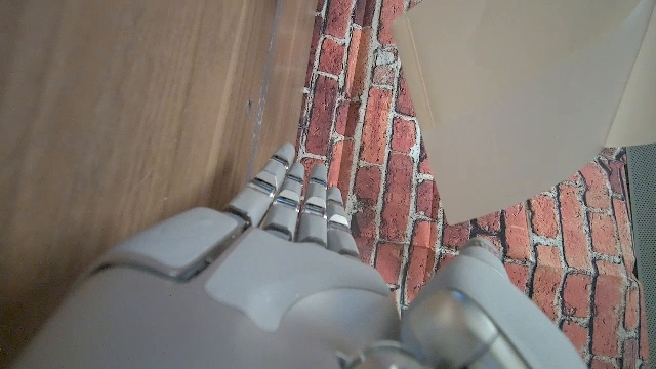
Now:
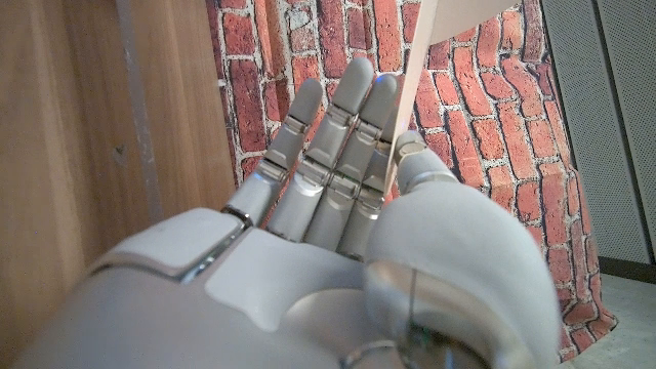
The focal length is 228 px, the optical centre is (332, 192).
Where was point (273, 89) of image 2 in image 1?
[346, 108]
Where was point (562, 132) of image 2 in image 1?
[628, 235]
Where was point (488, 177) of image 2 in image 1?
[535, 253]
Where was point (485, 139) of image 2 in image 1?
[539, 214]
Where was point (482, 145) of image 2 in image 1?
[534, 218]
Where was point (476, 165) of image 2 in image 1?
[524, 236]
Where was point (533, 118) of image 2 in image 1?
[597, 210]
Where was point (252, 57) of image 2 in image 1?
[337, 78]
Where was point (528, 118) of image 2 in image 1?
[591, 208]
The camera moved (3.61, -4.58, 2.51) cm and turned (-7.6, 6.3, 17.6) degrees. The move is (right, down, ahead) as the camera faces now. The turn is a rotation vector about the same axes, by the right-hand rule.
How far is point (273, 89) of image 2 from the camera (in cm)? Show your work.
Match in image 1: (346, 108)
Lens distortion: small, but non-square pixels can throw off triangulation
Depth ~ 50.2 cm
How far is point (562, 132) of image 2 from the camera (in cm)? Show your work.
Match in image 1: (628, 235)
Lens distortion: small
Without the rotation = (628, 235) rotated by (7.6, -6.3, -17.6) degrees = (566, 124)
Disparity in y = 124 - 132 = -8 px, too small to triangulate
Depth ~ 58.9 cm
